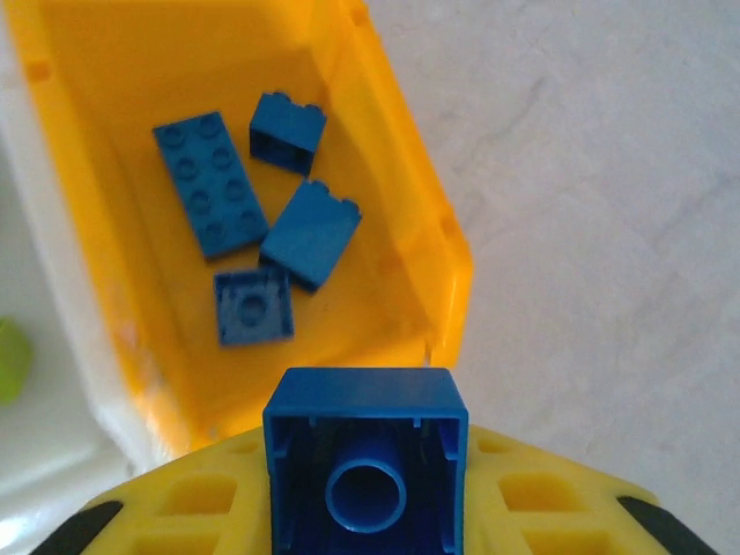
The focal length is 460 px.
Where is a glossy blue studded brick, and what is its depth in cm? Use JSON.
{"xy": [252, 300], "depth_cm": 19.8}
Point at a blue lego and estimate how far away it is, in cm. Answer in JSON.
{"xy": [365, 444], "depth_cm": 7.6}
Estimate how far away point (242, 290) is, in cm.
19.7
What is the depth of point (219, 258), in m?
0.21
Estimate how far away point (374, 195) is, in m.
0.21
